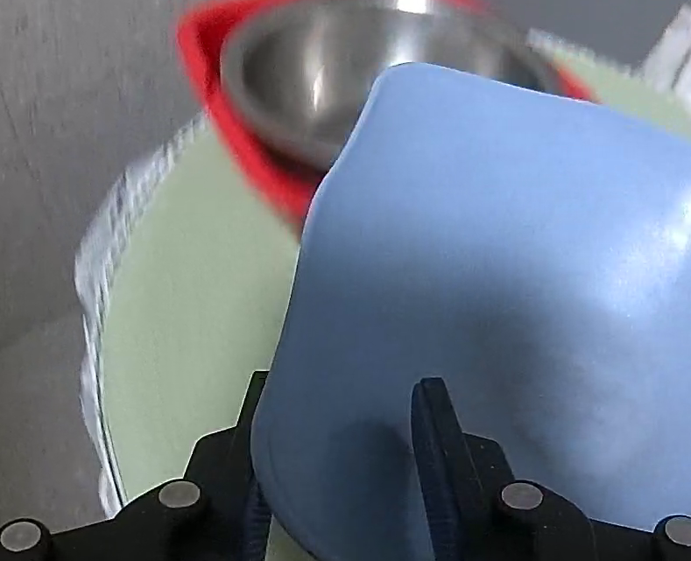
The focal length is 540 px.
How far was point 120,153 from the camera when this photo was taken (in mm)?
1122

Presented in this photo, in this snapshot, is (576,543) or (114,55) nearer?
(576,543)

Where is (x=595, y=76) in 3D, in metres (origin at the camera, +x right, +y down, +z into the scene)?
(0.274, -0.219, 0.524)

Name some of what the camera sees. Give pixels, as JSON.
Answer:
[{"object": "blue plate", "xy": [563, 308]}]

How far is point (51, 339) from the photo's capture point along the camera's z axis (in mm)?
1341

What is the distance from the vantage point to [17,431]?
1.182 metres

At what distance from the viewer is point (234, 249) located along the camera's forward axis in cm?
35.4

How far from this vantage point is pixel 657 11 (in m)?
0.969

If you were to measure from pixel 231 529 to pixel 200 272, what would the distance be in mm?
279

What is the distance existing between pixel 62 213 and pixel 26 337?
438 millimetres

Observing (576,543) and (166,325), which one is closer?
(576,543)

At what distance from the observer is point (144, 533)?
6.9 cm

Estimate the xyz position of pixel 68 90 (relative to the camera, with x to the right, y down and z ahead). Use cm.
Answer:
(-53.5, -36.0, 91.5)

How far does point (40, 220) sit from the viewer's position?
108.8 centimetres

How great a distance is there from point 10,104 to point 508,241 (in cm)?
99.0

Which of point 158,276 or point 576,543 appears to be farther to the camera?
point 158,276

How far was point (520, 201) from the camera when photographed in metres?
0.200

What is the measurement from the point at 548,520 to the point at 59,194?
1.224 metres
